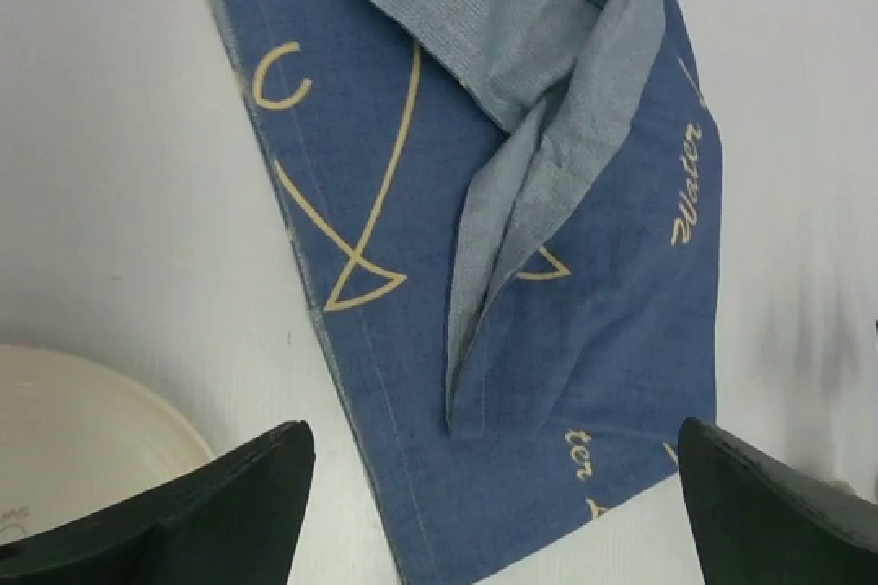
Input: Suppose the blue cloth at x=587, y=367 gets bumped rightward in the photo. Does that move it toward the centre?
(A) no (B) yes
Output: A
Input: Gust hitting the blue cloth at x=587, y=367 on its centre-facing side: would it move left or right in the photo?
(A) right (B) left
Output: A
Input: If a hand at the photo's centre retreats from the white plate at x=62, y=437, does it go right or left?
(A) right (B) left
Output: A
